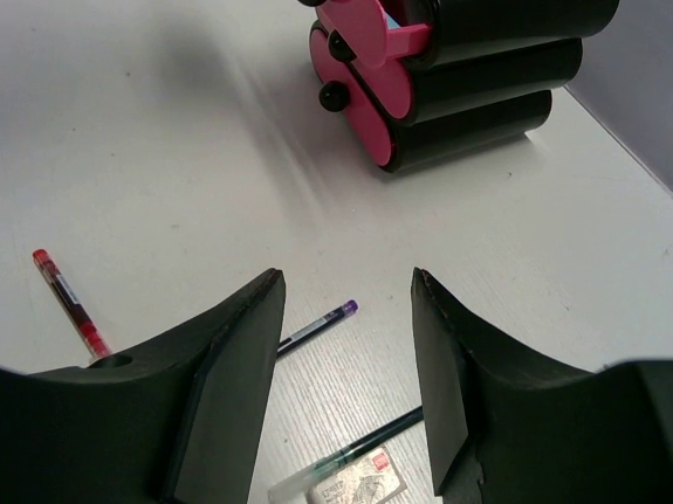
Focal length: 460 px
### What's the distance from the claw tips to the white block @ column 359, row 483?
I'd put it at 19.7 centimetres.

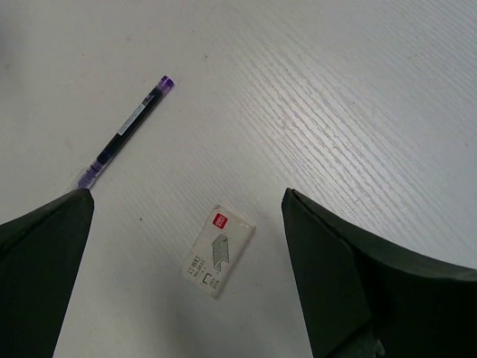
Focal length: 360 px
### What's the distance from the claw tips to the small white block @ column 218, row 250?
I'd put it at 10.1 centimetres.

